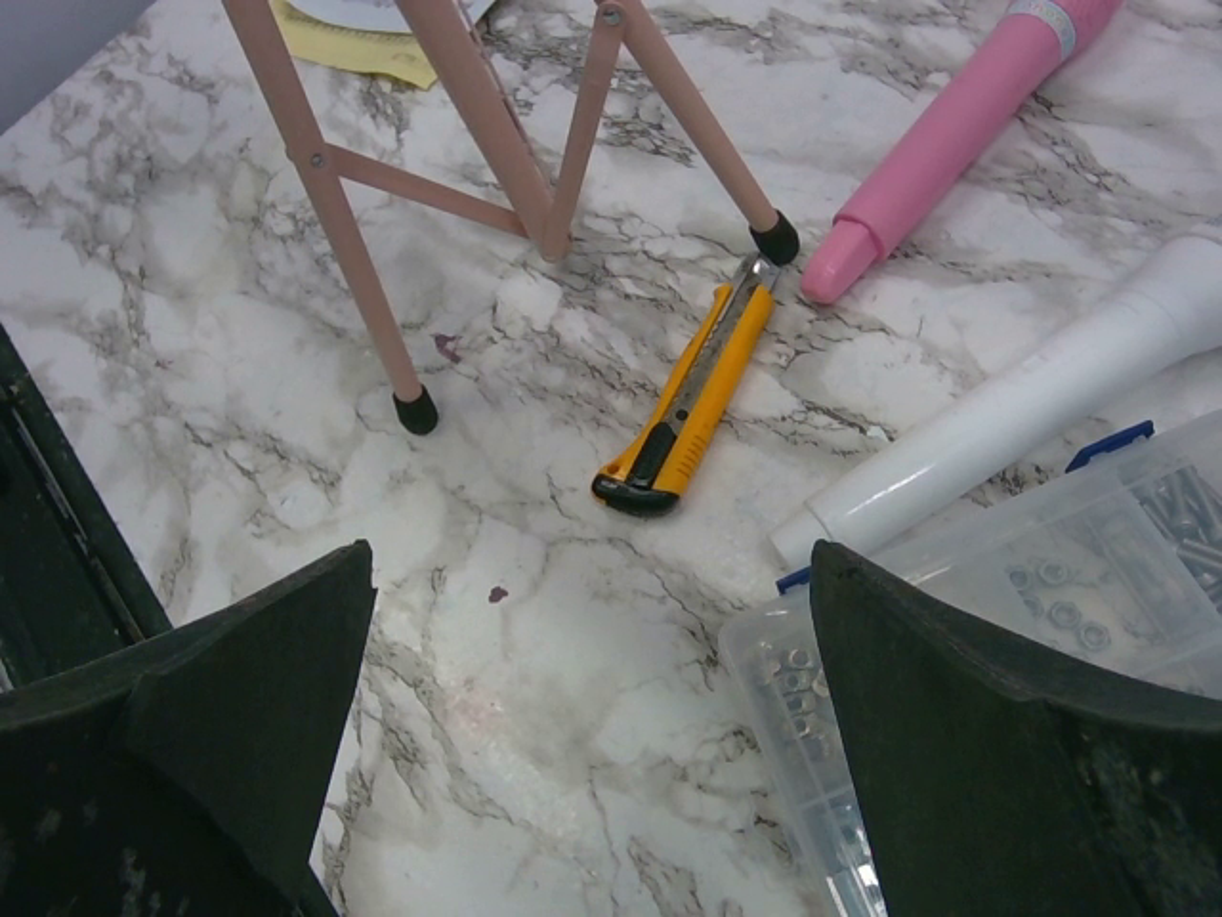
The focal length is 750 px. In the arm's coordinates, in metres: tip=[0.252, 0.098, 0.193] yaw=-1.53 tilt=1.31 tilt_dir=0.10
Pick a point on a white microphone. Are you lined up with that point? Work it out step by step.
White microphone: at (1156, 319)
Going straight down, the gripper lands at: (715, 690)
Error right in the image ≈ 0.182 m
Error up in the image ≈ 0.121 m
Image right, in the arm's axes = (cos(yaw), sin(yaw)) = (cos(-1.53), sin(-1.53)) = (0.041, -0.999)
Image up, in the arm's axes = (-sin(yaw), cos(yaw)) = (0.999, 0.041)
Move = error right * image right + error up * image up = 0.182 * (0.041, -0.999) + 0.121 * (0.999, 0.041) = (0.128, -0.177) m
Goal = tip + move = (0.252, 0.098) + (0.128, -0.177) = (0.380, -0.079) m
Distance to move = sqrt(0.128^2 + (-0.177)^2) = 0.218 m
Lined up (within 0.02 m)? 0.218 >= 0.02, so no
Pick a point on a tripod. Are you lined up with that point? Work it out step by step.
Tripod: at (541, 209)
Going straight down, the gripper lands at: (715, 690)
Error right in the image ≈ -0.060 m
Error up in the image ≈ 0.218 m
Image right, in the arm's axes = (cos(yaw), sin(yaw)) = (cos(-1.53), sin(-1.53)) = (0.041, -0.999)
Image up, in the arm's axes = (-sin(yaw), cos(yaw)) = (0.999, 0.041)
Move = error right * image right + error up * image up = -0.060 * (0.041, -0.999) + 0.218 * (0.999, 0.041) = (0.215, 0.069) m
Goal = tip + move = (0.252, 0.098) + (0.215, 0.069) = (0.467, 0.167) m
Distance to move = sqrt(0.215^2 + 0.069^2) = 0.226 m
Lined up (within 0.02 m)? 0.226 >= 0.02, so no
